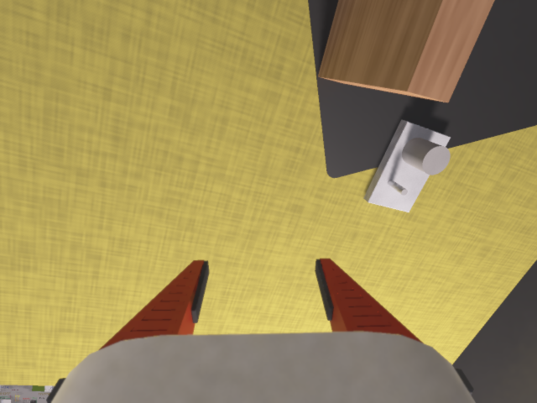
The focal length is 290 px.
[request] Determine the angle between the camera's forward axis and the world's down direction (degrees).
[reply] 28
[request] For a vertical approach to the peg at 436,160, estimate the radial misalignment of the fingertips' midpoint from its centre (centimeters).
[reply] 18.4
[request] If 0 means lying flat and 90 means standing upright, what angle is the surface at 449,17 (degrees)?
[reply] 0
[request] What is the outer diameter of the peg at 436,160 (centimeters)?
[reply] 2.8
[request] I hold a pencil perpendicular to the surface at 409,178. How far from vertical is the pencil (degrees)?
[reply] 0
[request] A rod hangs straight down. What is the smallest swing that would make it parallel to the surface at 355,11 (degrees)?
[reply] 0
